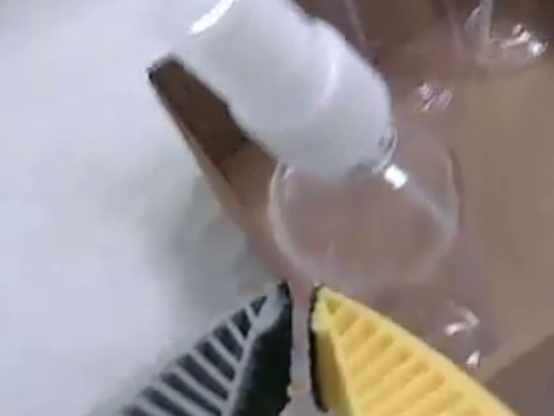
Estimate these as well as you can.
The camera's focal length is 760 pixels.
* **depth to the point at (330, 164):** 130 mm
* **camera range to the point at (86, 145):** 315 mm
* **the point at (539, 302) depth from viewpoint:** 215 mm
